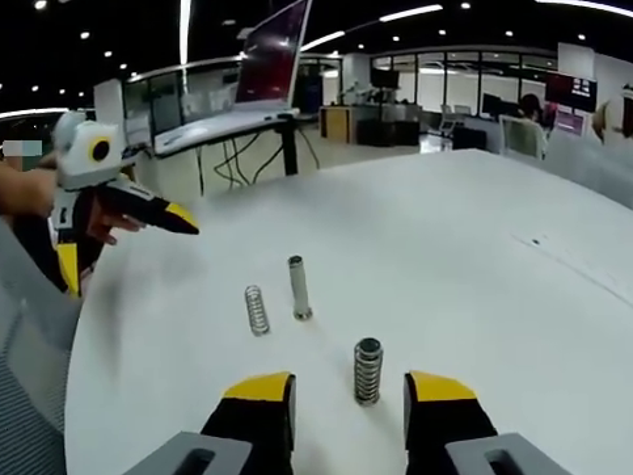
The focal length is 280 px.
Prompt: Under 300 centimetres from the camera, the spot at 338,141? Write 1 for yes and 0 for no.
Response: 0

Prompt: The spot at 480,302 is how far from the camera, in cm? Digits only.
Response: 22.6

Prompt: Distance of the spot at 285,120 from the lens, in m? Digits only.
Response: 0.459

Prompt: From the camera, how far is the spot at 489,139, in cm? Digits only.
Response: 376.9

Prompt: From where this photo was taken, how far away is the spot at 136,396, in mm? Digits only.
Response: 158

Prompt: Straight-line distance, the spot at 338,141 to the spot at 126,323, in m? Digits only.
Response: 5.126

